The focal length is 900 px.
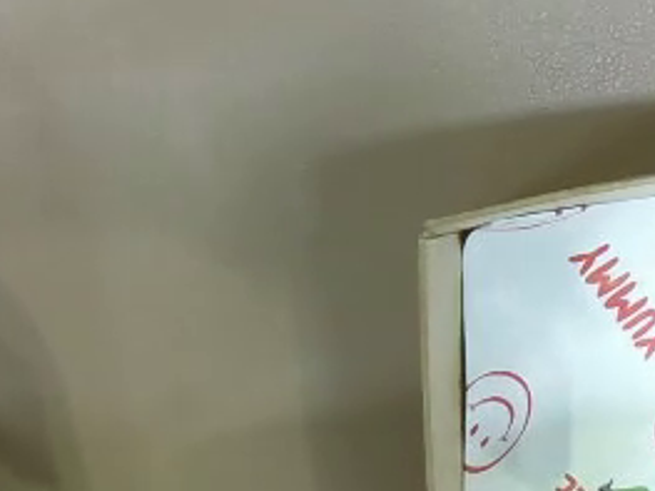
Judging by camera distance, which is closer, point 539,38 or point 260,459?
point 539,38

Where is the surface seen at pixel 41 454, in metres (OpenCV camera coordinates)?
(-0.054, 0.039, 0.159)

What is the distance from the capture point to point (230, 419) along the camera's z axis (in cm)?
15.7

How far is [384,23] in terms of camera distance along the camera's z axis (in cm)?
13.8

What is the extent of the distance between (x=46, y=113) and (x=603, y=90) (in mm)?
91

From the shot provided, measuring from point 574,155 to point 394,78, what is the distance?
3.2 centimetres

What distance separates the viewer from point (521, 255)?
0.472 ft

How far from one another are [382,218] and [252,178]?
0.022m

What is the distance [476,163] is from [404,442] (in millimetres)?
51

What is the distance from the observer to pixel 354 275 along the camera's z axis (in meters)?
0.149

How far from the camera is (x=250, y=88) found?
14.1 centimetres

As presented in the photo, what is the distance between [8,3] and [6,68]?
0.035ft

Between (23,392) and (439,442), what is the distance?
0.245 ft

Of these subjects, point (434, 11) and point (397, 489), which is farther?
point (397, 489)

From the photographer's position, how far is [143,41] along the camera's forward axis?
13.9cm

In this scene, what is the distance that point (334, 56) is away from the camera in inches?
5.49

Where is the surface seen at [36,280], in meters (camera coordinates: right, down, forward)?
(-0.050, 0.006, 0.150)

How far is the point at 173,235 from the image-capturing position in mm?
148

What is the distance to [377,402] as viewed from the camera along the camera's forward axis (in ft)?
0.509

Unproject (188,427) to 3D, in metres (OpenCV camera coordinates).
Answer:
(-0.025, 0.032, 0.157)
